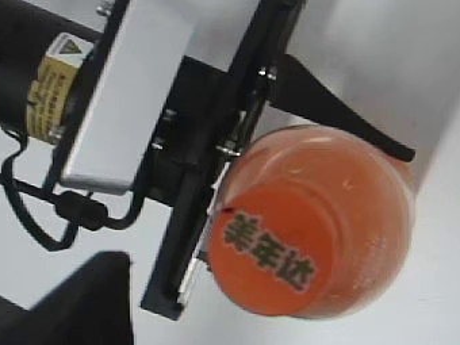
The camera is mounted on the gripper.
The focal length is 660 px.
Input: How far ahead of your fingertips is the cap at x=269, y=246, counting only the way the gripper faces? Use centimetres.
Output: 2.3
